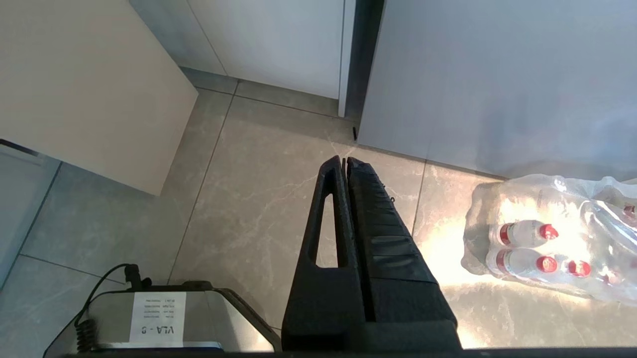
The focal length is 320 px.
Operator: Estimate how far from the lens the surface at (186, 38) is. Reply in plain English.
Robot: The surface at (186, 38) sits 29.8 inches from the camera.
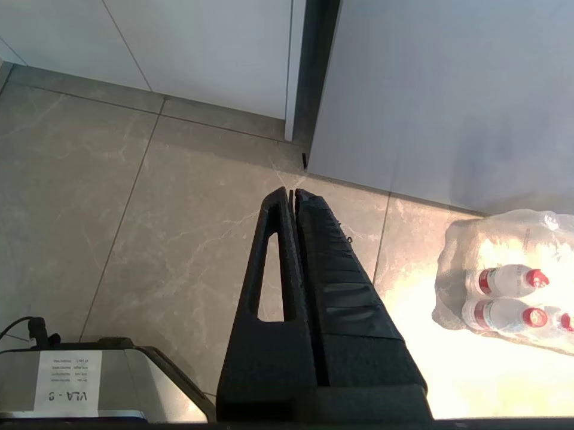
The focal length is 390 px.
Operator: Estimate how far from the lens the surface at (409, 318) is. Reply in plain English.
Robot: The surface at (409, 318) sits 33.4 inches from the camera.
